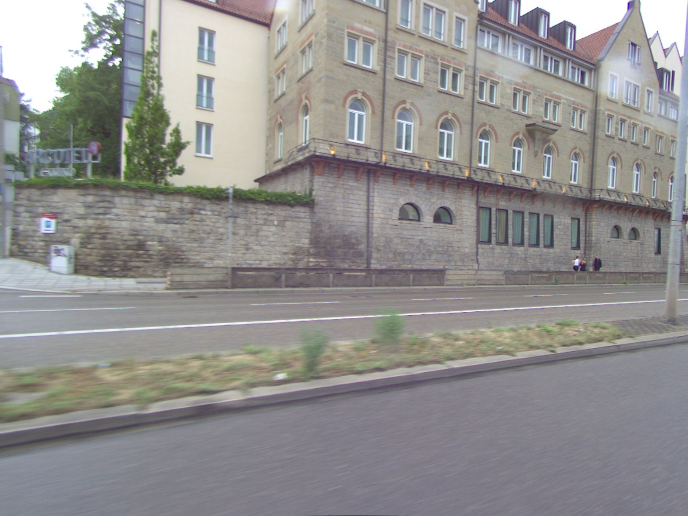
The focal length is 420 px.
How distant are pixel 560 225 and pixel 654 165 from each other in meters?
14.7

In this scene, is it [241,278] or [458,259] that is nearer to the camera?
[241,278]

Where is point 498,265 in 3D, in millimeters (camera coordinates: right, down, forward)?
(10322, 472, 27976)

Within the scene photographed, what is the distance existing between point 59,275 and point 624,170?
3936cm

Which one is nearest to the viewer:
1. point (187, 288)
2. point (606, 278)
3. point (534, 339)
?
point (534, 339)

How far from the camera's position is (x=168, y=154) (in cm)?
2344

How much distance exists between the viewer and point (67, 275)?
16564mm

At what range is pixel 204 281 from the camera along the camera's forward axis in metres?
15.7

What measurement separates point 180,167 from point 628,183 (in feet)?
114

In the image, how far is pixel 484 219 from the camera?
2796 centimetres

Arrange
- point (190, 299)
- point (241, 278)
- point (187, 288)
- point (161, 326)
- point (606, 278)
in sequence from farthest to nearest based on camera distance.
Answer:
point (606, 278)
point (241, 278)
point (187, 288)
point (190, 299)
point (161, 326)

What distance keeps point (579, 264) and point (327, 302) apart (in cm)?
2293

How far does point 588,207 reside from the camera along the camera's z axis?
3245cm

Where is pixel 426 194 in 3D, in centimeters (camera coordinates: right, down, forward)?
(496, -365, 2521)

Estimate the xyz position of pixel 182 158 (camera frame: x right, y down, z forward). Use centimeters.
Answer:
(-1068, -632, 2852)

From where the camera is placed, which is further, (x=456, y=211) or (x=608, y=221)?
(x=608, y=221)

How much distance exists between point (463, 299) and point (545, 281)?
12449 millimetres

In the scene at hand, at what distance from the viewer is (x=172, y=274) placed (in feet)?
49.8

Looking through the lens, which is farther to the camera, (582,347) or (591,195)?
(591,195)

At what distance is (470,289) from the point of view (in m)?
19.4

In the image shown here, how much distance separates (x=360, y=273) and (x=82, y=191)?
11989 mm

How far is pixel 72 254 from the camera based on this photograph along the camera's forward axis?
17.9m

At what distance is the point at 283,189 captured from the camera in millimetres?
21329
